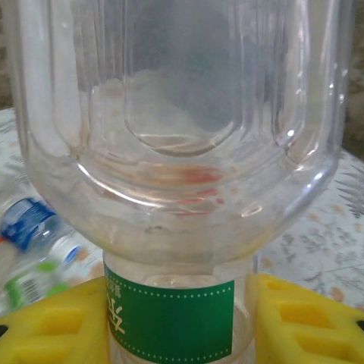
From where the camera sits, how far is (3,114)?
54.2 cm

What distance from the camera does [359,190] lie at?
573 mm

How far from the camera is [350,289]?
0.428 metres

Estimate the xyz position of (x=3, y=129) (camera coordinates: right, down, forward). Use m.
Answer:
(-0.319, -0.093, 0.516)

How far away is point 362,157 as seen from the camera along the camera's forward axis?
2.311 ft

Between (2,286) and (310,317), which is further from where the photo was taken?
(2,286)

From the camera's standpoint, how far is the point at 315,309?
71 mm

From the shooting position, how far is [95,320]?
71 millimetres

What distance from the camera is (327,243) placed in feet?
1.558

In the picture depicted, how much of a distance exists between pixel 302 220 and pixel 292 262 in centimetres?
8.8

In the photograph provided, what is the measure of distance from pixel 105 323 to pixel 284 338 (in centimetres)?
4.6

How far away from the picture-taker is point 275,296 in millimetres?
76

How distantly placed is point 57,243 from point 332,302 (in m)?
0.343

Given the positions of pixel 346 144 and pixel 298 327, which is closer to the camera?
pixel 298 327

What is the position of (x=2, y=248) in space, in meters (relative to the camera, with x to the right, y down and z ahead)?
(-0.203, 0.075, 0.326)

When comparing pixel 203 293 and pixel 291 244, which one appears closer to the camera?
pixel 203 293

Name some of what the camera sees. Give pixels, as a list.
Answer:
- clear bottle [173,152]

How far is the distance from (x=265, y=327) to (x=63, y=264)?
36.1 centimetres
